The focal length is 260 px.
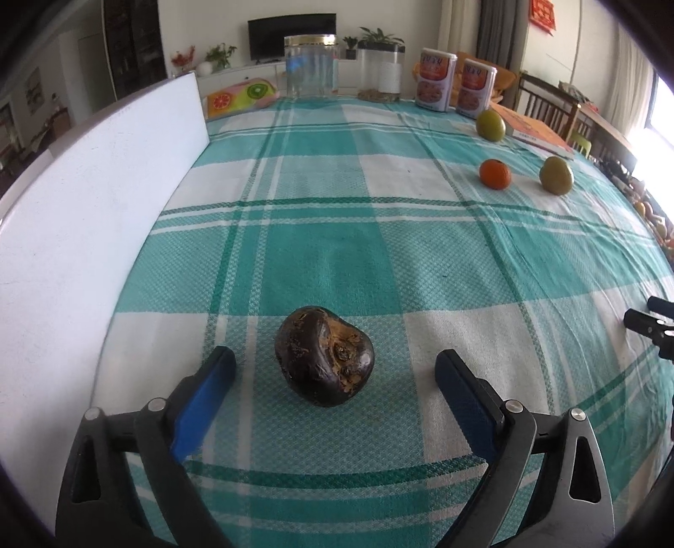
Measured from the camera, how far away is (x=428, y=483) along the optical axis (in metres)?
0.080

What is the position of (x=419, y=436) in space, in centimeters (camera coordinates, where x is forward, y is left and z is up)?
(9.4, -3.7, -6.8)

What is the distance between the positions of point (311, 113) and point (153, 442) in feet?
1.318

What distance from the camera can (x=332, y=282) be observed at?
0.469 feet

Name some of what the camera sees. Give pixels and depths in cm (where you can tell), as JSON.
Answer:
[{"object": "white board", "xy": [84, 202]}, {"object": "orange tangerine", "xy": [495, 174], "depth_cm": 20.4}, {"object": "fruit-print pack", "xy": [239, 97], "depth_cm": 32.5}, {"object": "clear jar", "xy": [311, 65]}]

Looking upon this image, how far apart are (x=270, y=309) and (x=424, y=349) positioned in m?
0.081

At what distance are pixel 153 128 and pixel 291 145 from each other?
5.76 inches

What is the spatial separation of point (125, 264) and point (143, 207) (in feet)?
0.162

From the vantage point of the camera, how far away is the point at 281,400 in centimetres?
10.4

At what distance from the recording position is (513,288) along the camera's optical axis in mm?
140

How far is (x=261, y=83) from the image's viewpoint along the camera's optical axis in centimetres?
33.3

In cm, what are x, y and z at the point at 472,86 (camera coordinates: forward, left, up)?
(33.0, -25.4, 35.4)

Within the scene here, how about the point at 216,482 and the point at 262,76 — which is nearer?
the point at 216,482

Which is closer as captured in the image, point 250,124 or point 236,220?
point 236,220

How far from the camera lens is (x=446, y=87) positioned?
13.08 inches

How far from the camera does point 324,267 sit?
0.149 metres

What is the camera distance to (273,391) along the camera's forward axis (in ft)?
0.350
